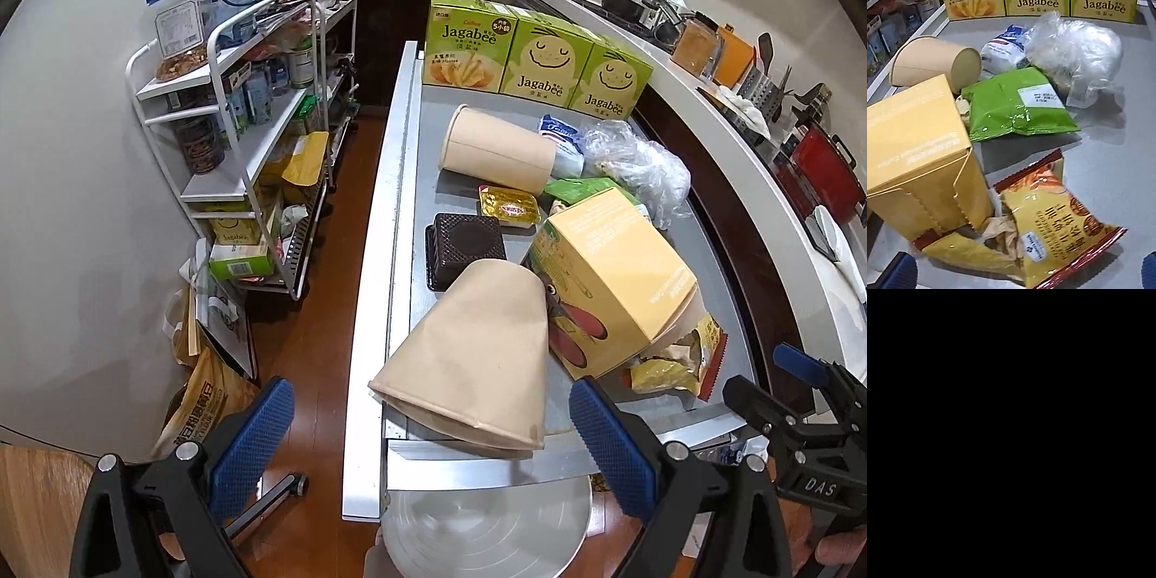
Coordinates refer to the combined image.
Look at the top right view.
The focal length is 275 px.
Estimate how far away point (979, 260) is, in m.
0.163
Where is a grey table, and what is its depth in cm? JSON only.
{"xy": [1134, 166], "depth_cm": 21.8}
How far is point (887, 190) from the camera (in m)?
0.139
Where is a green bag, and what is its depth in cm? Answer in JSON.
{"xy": [1018, 104], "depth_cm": 21.1}
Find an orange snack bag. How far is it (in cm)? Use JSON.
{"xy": [1058, 229], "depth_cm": 15.7}
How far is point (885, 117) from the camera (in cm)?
16.6
